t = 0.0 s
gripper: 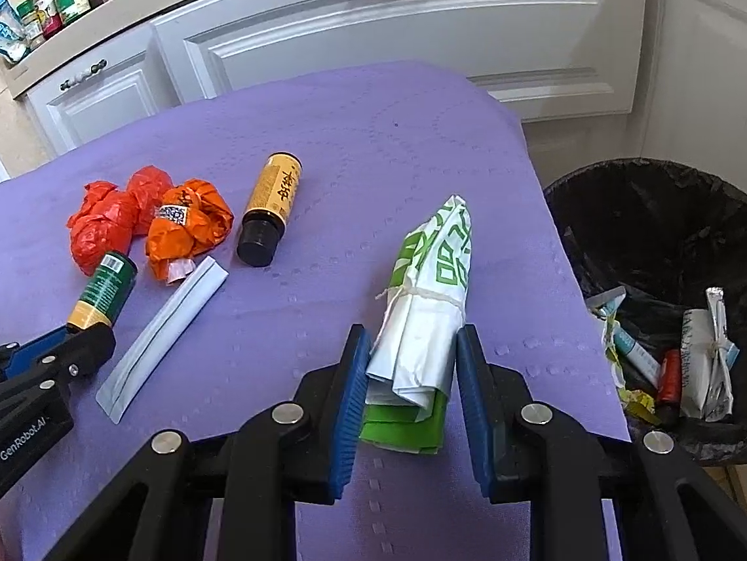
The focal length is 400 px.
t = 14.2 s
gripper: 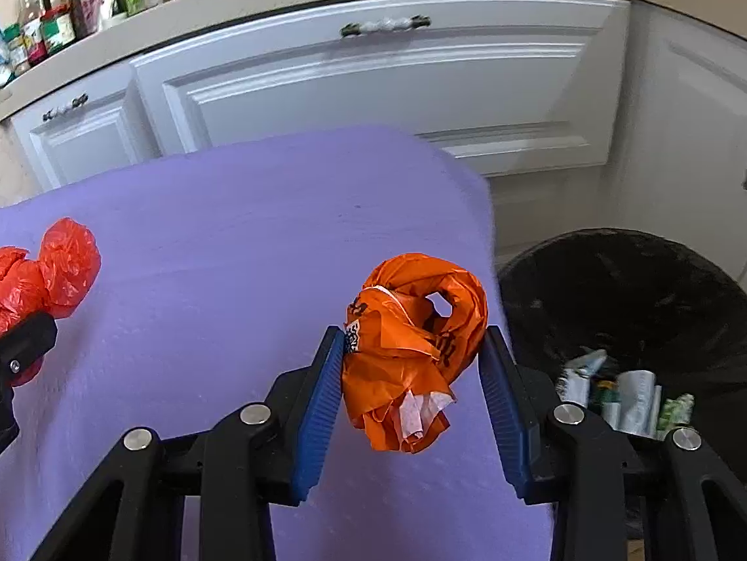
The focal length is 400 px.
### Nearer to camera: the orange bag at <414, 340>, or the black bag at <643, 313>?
the orange bag

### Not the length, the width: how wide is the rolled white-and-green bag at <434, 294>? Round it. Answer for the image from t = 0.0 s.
2 cm

